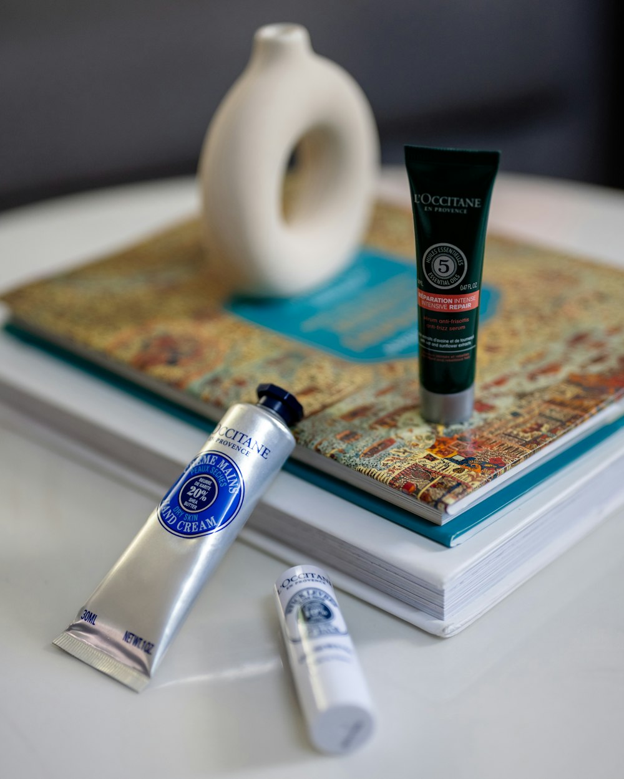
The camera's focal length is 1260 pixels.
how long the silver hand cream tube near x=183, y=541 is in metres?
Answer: 0.115 metres
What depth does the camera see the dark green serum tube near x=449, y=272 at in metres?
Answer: 0.447 metres
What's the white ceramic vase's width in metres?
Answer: 0.082 metres
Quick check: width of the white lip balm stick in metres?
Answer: 0.021 metres
